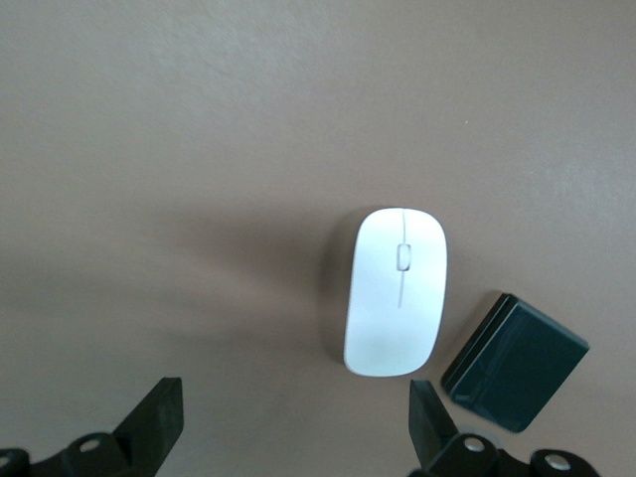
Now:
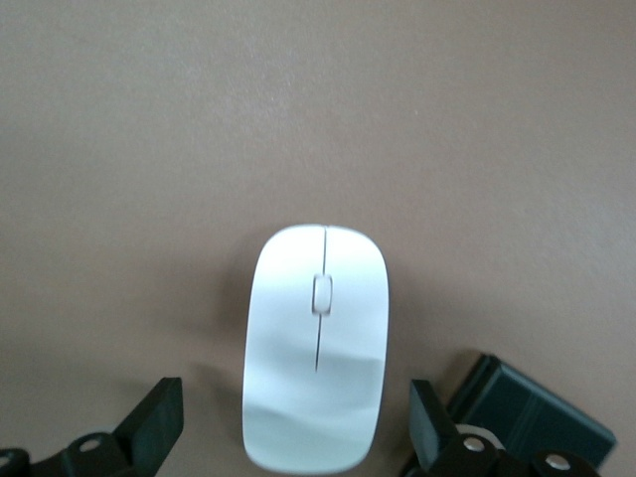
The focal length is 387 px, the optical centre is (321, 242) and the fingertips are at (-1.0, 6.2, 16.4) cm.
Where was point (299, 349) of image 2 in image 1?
[387, 294]
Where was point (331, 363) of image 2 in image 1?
[409, 303]
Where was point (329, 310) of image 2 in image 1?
[408, 268]
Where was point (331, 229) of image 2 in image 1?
[407, 211]
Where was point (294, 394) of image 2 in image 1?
[383, 324]
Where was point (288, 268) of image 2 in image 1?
[380, 240]
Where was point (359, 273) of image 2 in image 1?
[427, 242]
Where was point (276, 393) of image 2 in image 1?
[371, 325]
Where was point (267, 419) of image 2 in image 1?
[364, 343]
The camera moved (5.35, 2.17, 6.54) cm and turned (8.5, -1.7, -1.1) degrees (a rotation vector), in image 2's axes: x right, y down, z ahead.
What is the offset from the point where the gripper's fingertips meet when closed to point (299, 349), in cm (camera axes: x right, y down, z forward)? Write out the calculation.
In image 1: (387, 294)
Lens distortion: small
Corrected for the turn = (387, 294) rotated by (-8.5, 1.7, 1.1) degrees = (400, 356)
Disparity in x = 400 − 299 = 101 px
Pixels from centre = 400 − 321 = 79 px
Depth = (focal length × move right − pixels from centre × move ahead) / disparity = (387 × 5.35 − 79 × 6.54) / 101 = (2070.45 − 516.66) / 101 = 1553.79 / 101 = 15.4 cm
Right of the camera = (x − centre x) × depth / focal length = (299 − 321) × 15.4 / 387 = -0.9 cm
Down from the camera = (y − centre y) × depth / focal length = (349 − 242) × 15.4 / 387 = 4.3 cm
From the fingertips = (right, down, depth) − fingertips = (-0.9, 4.3, 15.4) − (-1.0, 6.2, 16.4) = (0.1, -1.9, -1.0) cm
Between the fingers? no
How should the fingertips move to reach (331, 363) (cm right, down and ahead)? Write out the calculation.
In image 1: (409, 303)
Lens distortion: small
Corrected for the turn = (409, 303) rotated by (-8.5, 1.7, 1.1) degrees = (423, 366)
Disparity in x = 423 − 331 = 92 px
Pixels from centre = 423 − 321 = 102 px
Depth = (focal length × move right − pixels from centre × move ahead) / disparity = (387 × 5.35 − 102 × 6.54) / 92 = (2070.45 − 667.08) / 92 = 1403.37 / 92 = 15.3 cm
Right of the camera = (x − centre x) × depth / focal length = (331 − 321) × 15.3 / 387 = 0.4 cm
Down from the camera = (y − centre y) × depth / focal length = (363 − 242) × 15.3 / 387 = 4.8 cm
From the fingertips = (right, down, depth) − fingertips = (0.4, 4.8, 15.3) − (-1.0, 6.2, 16.4) = (1.4, -1.4, -1.1) cm
Between the fingers? maybe
